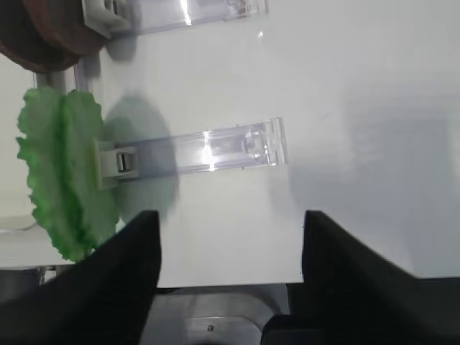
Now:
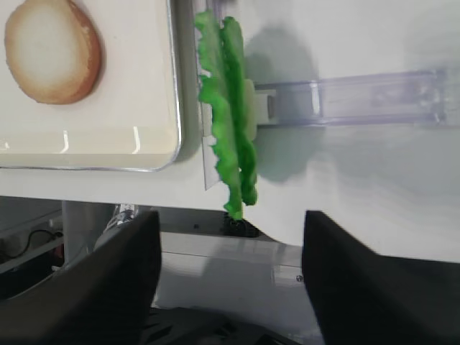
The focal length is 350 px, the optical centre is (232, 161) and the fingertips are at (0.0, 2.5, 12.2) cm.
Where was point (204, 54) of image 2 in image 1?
[24, 120]
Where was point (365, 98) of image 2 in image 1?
[206, 150]
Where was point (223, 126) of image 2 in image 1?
[38, 177]
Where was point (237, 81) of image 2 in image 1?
[64, 140]
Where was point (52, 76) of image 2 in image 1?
out of view
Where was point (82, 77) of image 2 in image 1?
out of view
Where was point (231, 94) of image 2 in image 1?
[57, 151]
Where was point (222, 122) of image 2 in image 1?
[38, 174]
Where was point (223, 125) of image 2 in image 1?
[39, 177]
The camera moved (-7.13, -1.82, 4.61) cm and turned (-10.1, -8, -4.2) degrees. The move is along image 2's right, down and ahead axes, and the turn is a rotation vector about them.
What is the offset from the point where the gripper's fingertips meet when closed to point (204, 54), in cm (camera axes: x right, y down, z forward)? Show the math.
Same point in image 1: (24, 120)
Lens distortion: small
Without the rotation = (24, 120) rotated by (10.1, 8, 4.2) degrees = (84, 47)
Shift in x = 84 - 204 = -120 px
Pixels from centre = 84 - 232 = -148 px
Depth = (focal length × move right - pixels from centre × move ahead) / shift = (350 × (-7.13) - (-148) × 4.61) / (-120) = (-2495.5 - (-682.28)) / (-120) = -1813.22 / (-120) = 15.1 cm
Right of the camera = (x - centre x) × depth / focal length = (204 - 232) × 15.1 / 350 = -1.2 cm
Down from the camera = (y - centre y) × depth / focal length = (54 - 161) × 15.1 / 350 = -4.6 cm
From the fingertips = (right, down, depth) - fingertips = (-1.2, -4.6, 15.1) - (0.0, 2.5, 12.2) = (-1.2, -7.1, 2.9) cm
Between the fingers? no
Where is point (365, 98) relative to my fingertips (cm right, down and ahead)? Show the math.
Same point in image 1: (206, 150)
Lens distortion: small
Without the rotation = (206, 150) rotated by (10.1, 8, 4.2) degrees = (258, 87)
Shift in x = 258 - 365 = -107 px
Pixels from centre = 258 - 232 = 26 px
Depth = (focal length × move right - pixels from centre × move ahead) / shift = (350 × (-7.13) - 26 × 4.61) / (-107) = (-2495.5 - 119.86) / (-107) = -2615.36 / (-107) = 24.4 cm
Right of the camera = (x - centre x) × depth / focal length = (365 - 232) × 24.4 / 350 = 9.3 cm
Down from the camera = (y - centre y) × depth / focal length = (98 - 161) × 24.4 / 350 = -4.4 cm
From the fingertips = (right, down, depth) - fingertips = (9.3, -4.4, 24.4) - (0.0, 2.5, 12.2) = (9.3, -6.9, 12.2) cm
Between the fingers? no
